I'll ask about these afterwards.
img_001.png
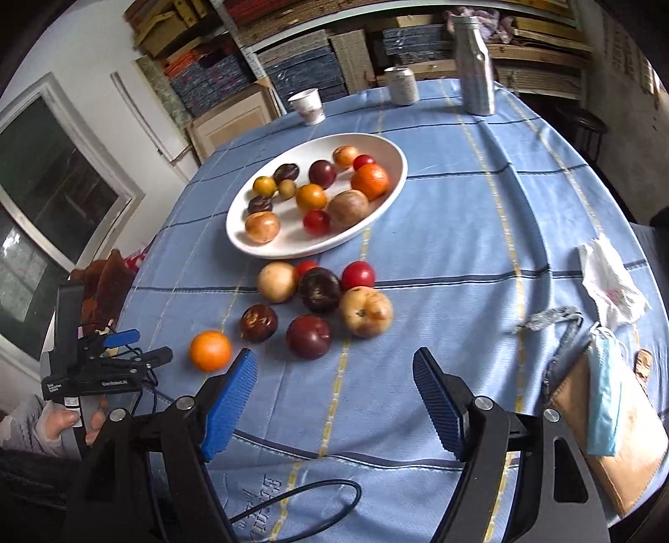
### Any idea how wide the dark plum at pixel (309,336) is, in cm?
approximately 3.8 centimetres

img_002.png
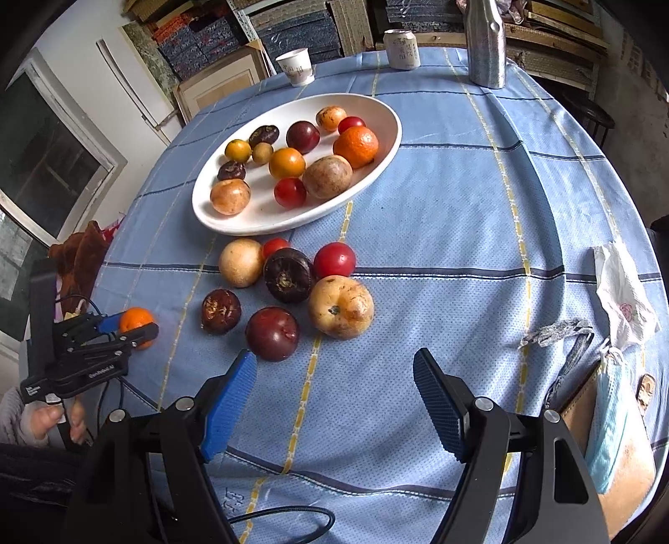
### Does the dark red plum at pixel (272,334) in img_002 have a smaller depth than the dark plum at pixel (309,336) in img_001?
yes

